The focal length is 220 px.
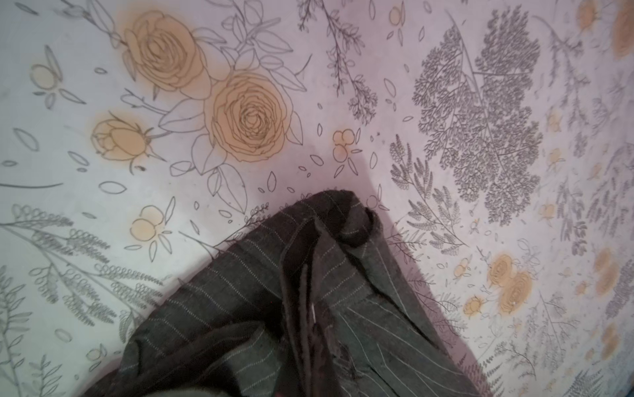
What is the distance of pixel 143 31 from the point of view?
0.089m

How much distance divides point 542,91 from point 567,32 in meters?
0.037

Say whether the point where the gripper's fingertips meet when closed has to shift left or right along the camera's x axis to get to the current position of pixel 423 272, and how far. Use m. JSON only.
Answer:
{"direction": "right", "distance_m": 0.089}

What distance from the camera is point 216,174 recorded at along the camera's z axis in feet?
0.358

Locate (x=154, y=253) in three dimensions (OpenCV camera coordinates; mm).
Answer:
(-76, 21, 109)

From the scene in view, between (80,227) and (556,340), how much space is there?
1.494 ft

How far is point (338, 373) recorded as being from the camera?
160 millimetres

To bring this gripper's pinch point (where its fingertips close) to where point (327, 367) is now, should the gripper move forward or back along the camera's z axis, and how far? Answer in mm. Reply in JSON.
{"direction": "back", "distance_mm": 25}

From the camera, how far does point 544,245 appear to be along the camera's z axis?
21.0 centimetres

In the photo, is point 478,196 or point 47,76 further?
point 478,196

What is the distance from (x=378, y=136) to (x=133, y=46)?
0.397 feet

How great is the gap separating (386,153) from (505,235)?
5.60 inches

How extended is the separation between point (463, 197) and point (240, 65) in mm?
167

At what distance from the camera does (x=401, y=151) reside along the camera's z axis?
0.452ft

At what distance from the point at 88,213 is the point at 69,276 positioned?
3.0 centimetres

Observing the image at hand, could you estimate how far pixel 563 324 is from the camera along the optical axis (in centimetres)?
26.1

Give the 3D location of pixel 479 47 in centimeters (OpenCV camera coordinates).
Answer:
(10.6, -9.3, 13.7)

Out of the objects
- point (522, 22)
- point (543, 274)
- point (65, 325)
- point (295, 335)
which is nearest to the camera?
point (295, 335)

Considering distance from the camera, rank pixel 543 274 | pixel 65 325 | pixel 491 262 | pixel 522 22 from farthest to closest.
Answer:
pixel 543 274, pixel 491 262, pixel 522 22, pixel 65 325

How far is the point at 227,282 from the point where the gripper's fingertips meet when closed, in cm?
4.9

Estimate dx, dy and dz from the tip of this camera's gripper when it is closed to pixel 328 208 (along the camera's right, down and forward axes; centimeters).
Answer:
(1.2, -5.1, 3.3)

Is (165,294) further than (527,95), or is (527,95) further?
(527,95)

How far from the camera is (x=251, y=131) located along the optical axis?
0.359 feet

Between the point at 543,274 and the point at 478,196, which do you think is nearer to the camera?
the point at 478,196

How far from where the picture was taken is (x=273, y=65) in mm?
105

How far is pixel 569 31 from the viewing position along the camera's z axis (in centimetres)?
15.6

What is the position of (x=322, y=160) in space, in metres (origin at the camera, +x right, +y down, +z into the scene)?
(0.008, -0.025, 0.124)
